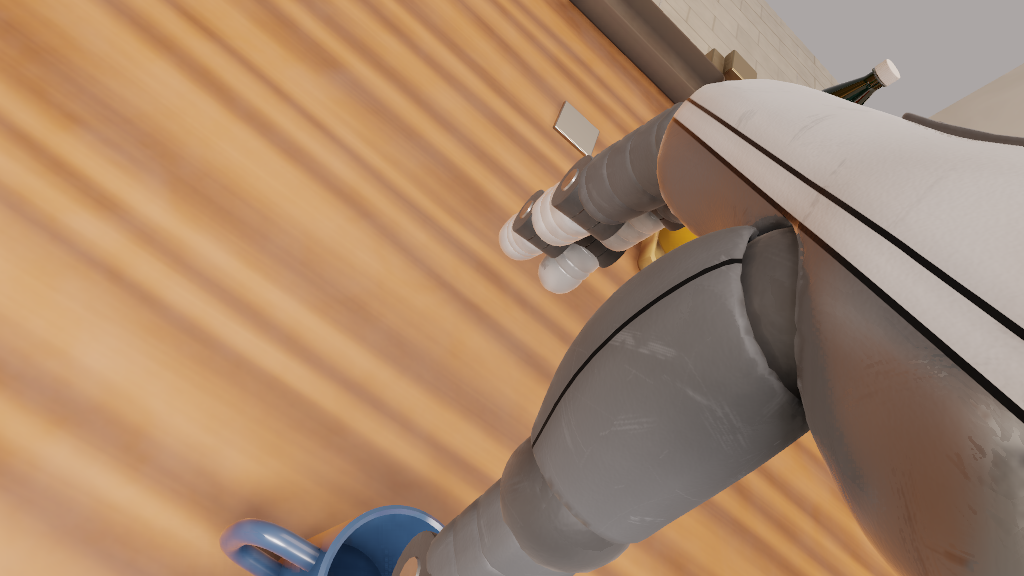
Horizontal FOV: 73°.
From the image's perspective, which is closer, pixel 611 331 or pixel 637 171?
pixel 611 331

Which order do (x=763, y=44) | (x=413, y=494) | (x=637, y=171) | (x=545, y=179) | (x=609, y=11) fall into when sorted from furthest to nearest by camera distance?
(x=763, y=44)
(x=609, y=11)
(x=545, y=179)
(x=413, y=494)
(x=637, y=171)

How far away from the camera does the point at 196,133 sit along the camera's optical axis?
0.438 meters

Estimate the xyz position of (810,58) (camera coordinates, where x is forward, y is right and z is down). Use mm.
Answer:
(3839, 1651, -1269)

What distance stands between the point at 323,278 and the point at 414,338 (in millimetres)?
73

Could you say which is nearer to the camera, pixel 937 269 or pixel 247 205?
pixel 937 269

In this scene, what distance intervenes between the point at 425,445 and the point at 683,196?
0.361 meters

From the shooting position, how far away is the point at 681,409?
85 millimetres

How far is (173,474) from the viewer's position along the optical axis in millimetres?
350

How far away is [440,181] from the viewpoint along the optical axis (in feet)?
1.821

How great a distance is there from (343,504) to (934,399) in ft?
1.249

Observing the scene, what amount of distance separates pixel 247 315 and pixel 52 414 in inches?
4.34

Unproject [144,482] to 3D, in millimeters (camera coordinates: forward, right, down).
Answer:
(340, -180, 95)

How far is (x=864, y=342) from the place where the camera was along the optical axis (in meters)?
0.065

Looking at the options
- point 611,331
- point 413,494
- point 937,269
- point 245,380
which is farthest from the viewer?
point 413,494

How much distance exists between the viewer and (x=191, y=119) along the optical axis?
0.440 metres

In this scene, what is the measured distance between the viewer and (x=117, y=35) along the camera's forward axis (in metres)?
0.433

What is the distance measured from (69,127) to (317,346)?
0.605 feet

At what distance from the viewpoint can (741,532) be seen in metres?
0.601

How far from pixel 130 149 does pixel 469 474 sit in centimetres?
28.7

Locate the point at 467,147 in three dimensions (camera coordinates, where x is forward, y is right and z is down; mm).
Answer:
(592, -38, -120)

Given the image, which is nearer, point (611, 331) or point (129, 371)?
point (611, 331)

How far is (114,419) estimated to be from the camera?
34.4 cm
